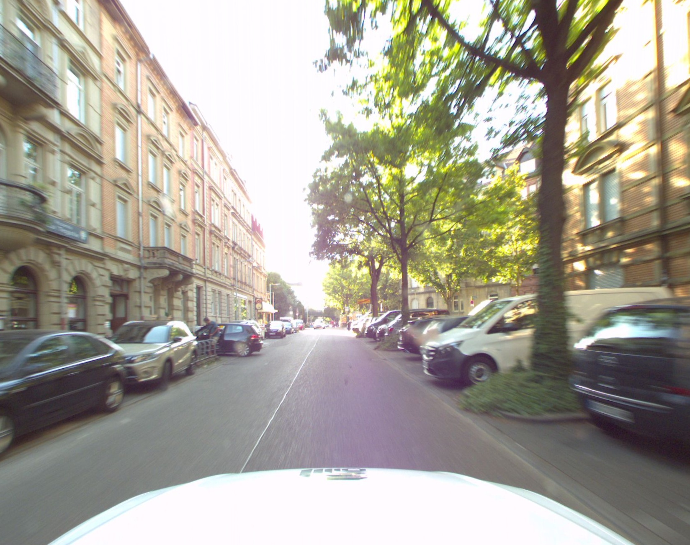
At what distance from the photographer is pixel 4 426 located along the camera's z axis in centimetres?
453

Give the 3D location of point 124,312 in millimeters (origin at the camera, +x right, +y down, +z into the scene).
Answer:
(-10509, 1884, 18719)

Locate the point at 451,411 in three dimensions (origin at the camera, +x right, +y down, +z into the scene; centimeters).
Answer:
(172, 224, 649)

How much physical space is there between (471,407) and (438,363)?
2.05 metres

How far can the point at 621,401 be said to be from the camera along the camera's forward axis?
4235mm

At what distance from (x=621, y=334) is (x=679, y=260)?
36.3ft

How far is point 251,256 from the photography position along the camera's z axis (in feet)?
158

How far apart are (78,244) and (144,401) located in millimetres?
10113

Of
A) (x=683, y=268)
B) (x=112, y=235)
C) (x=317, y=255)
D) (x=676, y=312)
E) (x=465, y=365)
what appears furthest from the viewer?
(x=317, y=255)

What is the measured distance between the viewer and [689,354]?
3.78 metres

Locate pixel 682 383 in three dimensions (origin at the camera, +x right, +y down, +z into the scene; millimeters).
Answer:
(3023, 997, 3715)

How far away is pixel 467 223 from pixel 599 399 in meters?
15.5

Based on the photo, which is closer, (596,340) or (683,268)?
(596,340)

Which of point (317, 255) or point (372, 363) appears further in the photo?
point (317, 255)

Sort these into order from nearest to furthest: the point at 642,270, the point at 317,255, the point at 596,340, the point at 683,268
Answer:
1. the point at 596,340
2. the point at 683,268
3. the point at 642,270
4. the point at 317,255

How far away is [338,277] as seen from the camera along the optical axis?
70.9 m

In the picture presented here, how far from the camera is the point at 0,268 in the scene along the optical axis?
11151 mm

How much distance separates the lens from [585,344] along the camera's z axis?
4818 millimetres

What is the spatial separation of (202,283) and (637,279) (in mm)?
25562

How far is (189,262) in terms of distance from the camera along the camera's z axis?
23905 millimetres

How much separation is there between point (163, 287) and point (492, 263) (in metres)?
20.0

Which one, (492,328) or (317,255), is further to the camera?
(317,255)

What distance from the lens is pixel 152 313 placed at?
21376 millimetres
